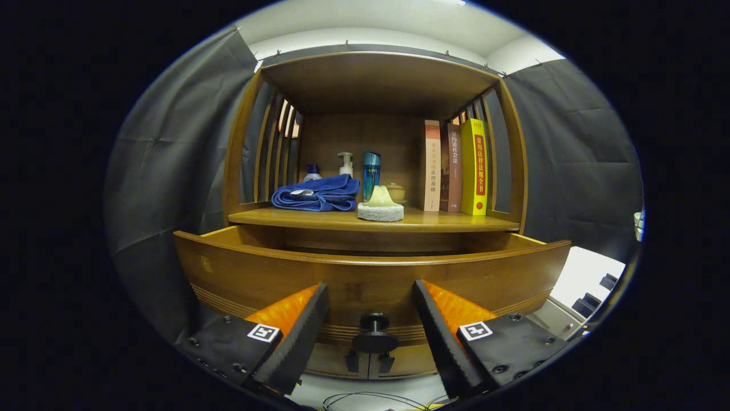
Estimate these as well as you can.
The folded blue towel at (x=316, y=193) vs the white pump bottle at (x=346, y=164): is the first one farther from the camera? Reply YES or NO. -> NO
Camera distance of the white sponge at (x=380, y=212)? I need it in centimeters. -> Roughly 29.0 cm from the viewpoint.
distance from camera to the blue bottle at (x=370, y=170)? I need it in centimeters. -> 56.8 cm or so.
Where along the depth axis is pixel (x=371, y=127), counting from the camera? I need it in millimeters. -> I'd estimate 616 mm.
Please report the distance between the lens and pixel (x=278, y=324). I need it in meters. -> Approximately 0.079 m.
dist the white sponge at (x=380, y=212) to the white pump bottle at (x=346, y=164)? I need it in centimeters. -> About 36.6 cm, straight-line.
